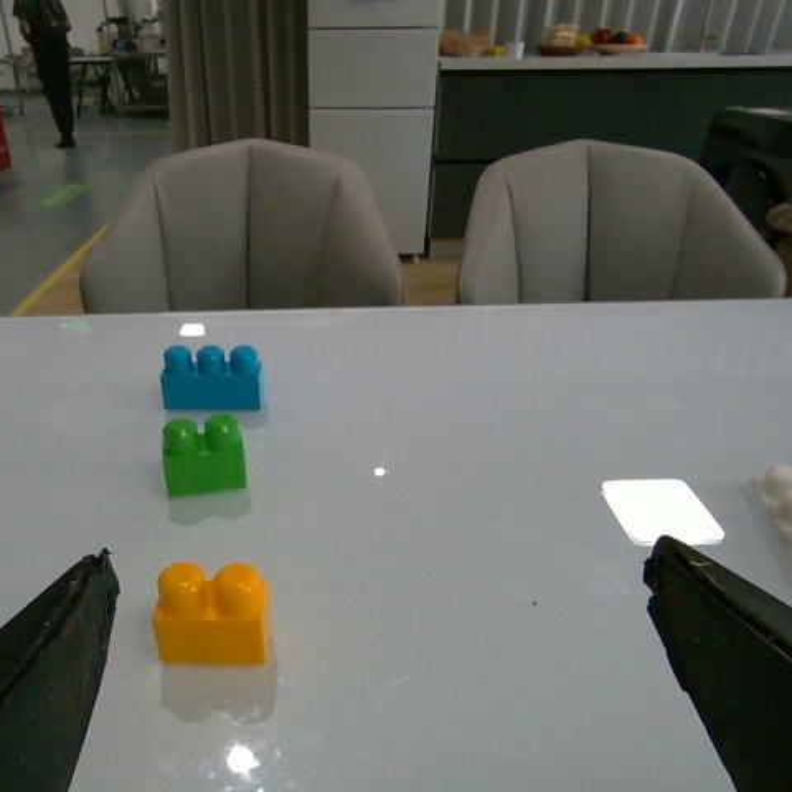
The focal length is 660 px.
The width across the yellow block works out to 64 millimeters.
